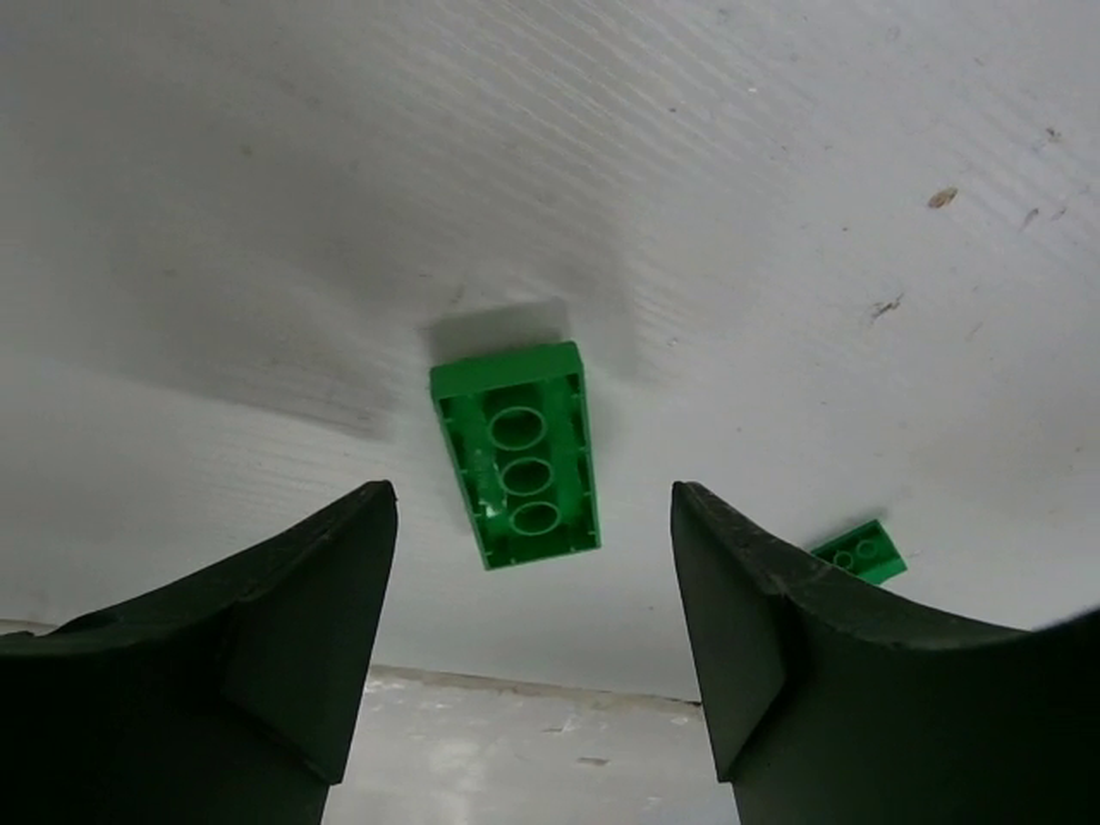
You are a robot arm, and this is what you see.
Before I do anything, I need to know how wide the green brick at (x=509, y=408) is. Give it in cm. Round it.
About 3 centimetres
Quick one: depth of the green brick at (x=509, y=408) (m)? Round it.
About 0.14 metres
